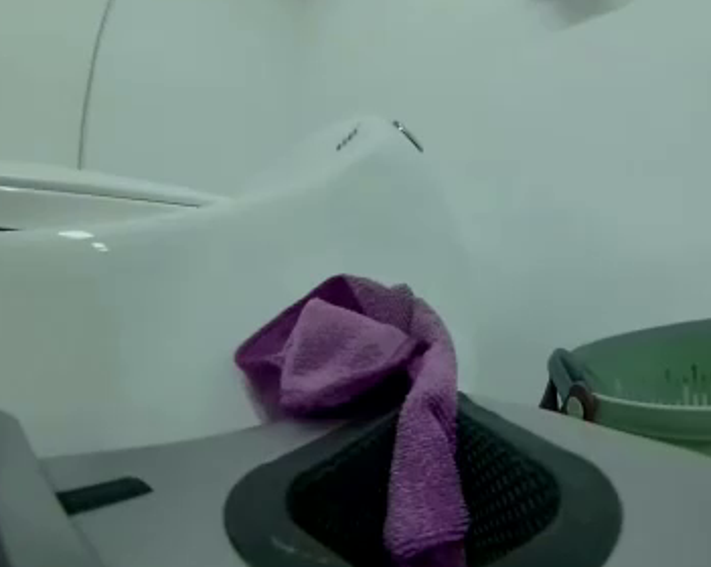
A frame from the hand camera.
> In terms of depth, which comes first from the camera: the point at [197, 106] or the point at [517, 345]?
The point at [517, 345] is closer to the camera.
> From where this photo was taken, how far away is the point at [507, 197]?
About 49.2 centimeters from the camera.
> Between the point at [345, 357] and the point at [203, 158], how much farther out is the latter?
The point at [203, 158] sits 83.5 centimeters further back.
